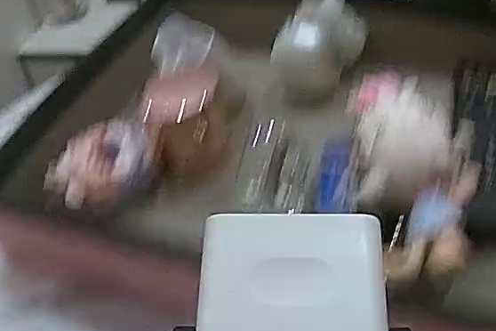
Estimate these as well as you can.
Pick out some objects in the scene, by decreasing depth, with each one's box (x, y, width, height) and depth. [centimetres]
- small doll: [44, 119, 112, 90]; 29.8 cm
- white plush toy: [350, 73, 117, 135]; 24.4 cm
- small doll: [384, 162, 96, 126]; 22.9 cm

